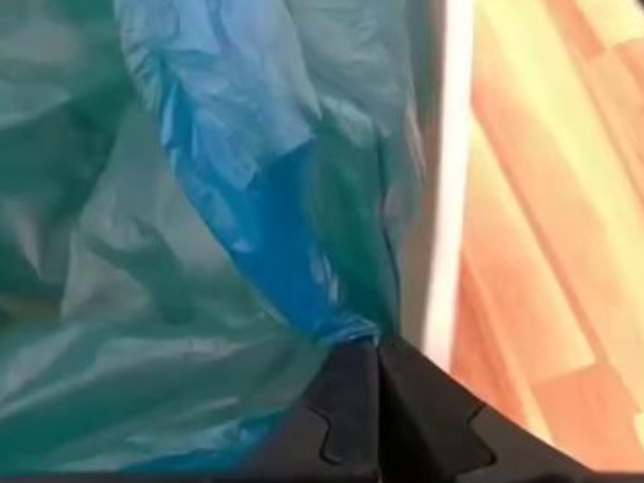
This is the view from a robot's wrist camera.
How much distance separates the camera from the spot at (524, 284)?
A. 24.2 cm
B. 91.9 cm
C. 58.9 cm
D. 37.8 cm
D.
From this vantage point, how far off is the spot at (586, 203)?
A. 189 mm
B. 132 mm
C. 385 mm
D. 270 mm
C.
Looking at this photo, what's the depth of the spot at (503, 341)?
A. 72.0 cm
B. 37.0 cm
B.
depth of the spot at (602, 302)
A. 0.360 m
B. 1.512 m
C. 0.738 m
A.
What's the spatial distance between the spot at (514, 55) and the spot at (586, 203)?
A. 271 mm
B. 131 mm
B.
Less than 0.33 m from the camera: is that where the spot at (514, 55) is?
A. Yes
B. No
B.
